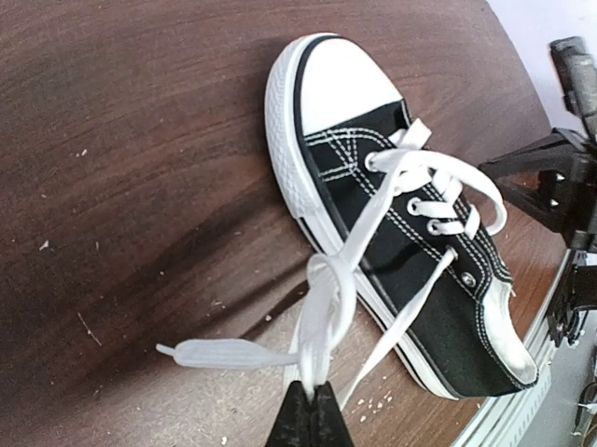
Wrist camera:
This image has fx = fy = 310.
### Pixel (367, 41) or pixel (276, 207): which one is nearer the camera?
pixel (276, 207)

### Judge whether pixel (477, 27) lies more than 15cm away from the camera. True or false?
true

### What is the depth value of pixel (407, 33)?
23.6cm

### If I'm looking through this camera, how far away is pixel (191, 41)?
15.0cm

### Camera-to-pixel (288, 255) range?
16.4cm

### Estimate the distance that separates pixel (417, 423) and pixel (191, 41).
29.7cm

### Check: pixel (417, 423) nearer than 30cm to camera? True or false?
true

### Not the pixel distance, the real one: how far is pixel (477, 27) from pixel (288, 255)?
39.9cm

